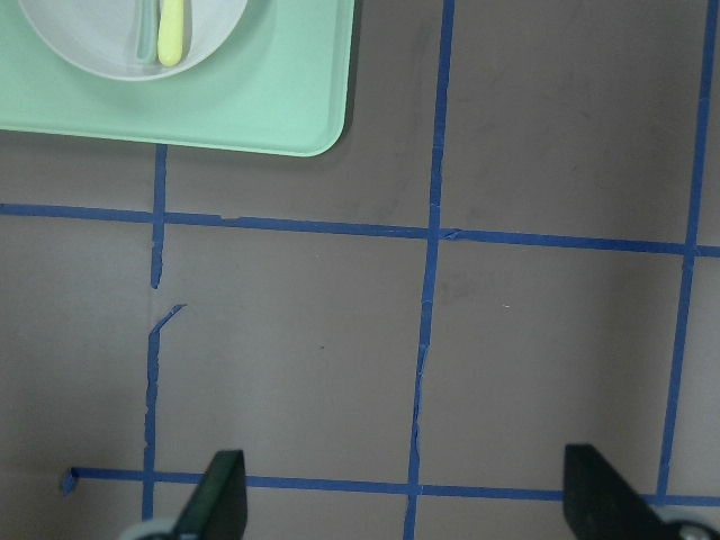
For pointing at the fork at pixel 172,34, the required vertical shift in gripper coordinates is up.
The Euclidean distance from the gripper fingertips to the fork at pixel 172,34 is 0.42 m.
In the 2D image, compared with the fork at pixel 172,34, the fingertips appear lower.
